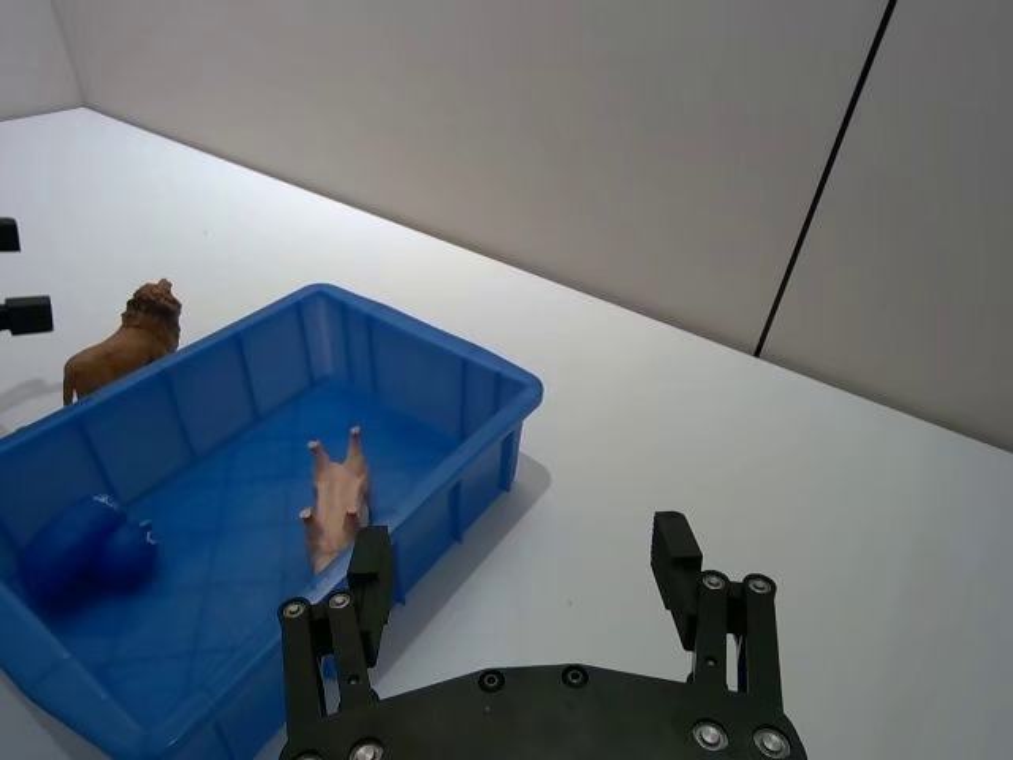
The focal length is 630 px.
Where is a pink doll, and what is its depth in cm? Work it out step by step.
Position in the image: (334, 501)
Opposite edges: (312, 499), (369, 499)
Apparent size = 369 - 312 = 57 px
Real size ≈ 3.0 cm
Distance from the camera = focal length × real size / apparent size = 630 × 3.0 / 57 = 33.2 cm
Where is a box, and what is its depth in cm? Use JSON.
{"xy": [423, 331], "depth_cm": 37.3}
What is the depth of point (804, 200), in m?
0.439
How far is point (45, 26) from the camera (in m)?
0.781
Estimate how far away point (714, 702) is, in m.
0.105
